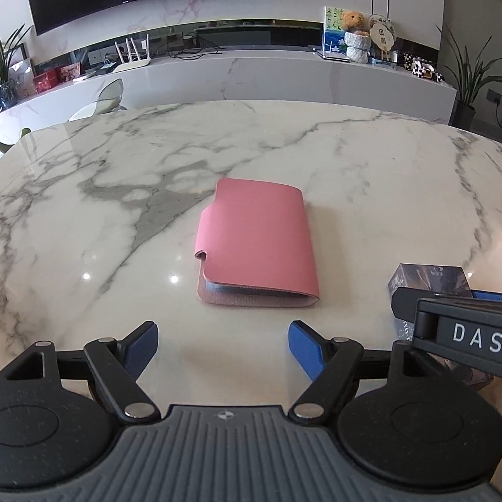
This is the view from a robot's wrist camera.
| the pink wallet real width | 0.077 m |
